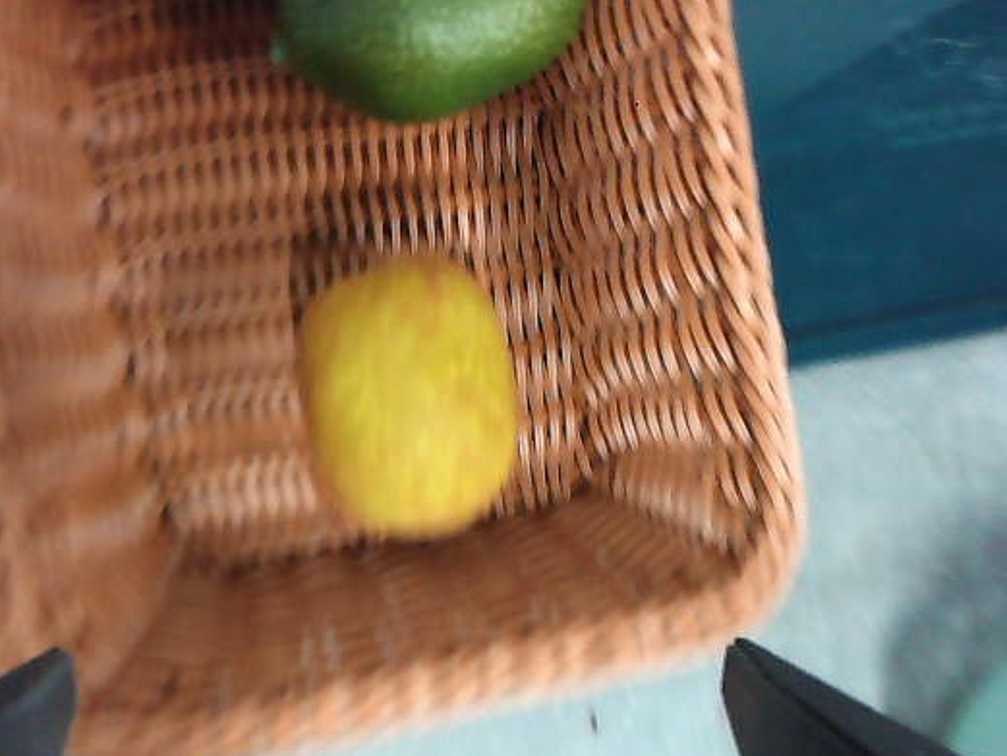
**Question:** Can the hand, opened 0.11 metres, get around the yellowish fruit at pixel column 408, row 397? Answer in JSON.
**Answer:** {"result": true}

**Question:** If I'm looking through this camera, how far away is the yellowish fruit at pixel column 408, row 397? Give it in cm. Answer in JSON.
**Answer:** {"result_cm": 21.3}

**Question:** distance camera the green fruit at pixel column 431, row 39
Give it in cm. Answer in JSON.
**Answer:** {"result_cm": 21.5}

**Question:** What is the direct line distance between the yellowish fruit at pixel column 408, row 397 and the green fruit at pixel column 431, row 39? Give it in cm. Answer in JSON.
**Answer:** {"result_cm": 8.8}

